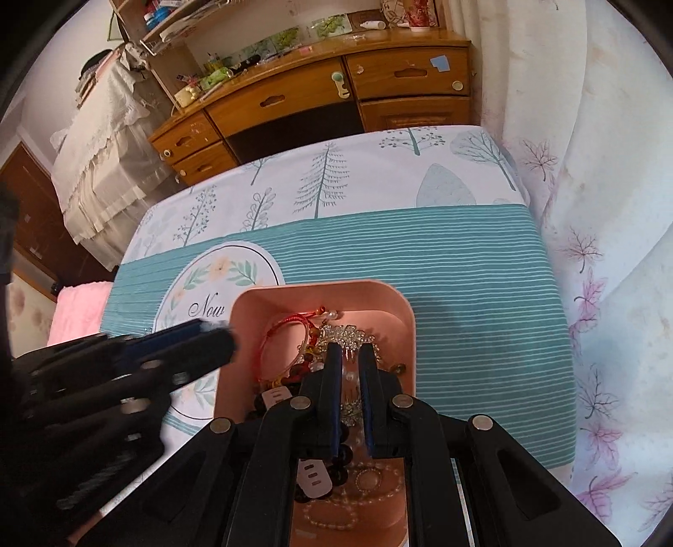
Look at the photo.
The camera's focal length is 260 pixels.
Input: Which of the two, the spot at pixel (299,180) or the spot at pixel (441,257), is further from the camera? Reply in plain English.
Output: The spot at pixel (299,180), by depth.
Input: Depth-wise, which is further back, the spot at pixel (321,273) or the spot at pixel (255,346)? Reply in plain English.
Output: Farther: the spot at pixel (321,273)
Input: Find the distance between the spot at pixel (516,220) and the spot at pixel (321,273). Reply in plain English.
Output: Approximately 7.4 in.
Input: From this vantage point, how far off is the spot at pixel (516,220)? Reply in plain English.
Output: The depth is 7.7 in.
Input: Where along the depth axis is the spot at pixel (269,302), counting from the camera? Reply in plain English.
Output: 7.6 in, roughly.
Input: Depth of the spot at pixel (449,305) from the viewer? Reply in plain English.
Output: 7.2 in, roughly.
